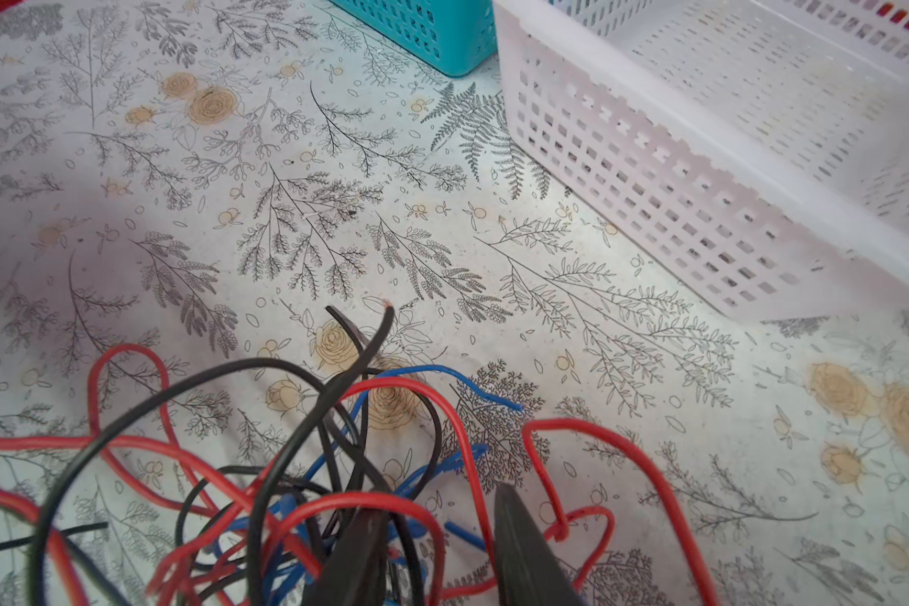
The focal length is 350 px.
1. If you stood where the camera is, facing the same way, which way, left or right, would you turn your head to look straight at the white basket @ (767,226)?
Right
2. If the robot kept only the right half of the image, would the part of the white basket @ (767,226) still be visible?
Yes
